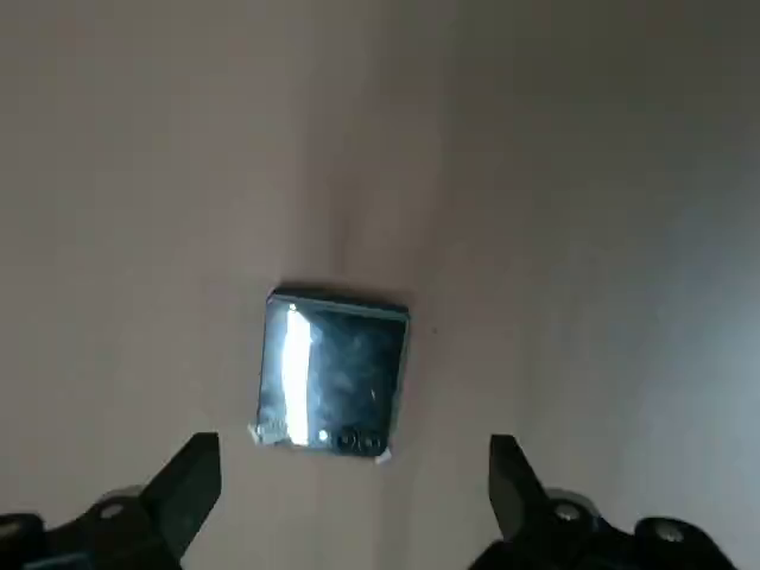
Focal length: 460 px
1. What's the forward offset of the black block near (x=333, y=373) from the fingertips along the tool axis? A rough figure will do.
9 cm.
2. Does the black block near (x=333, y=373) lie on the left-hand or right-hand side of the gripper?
Left.
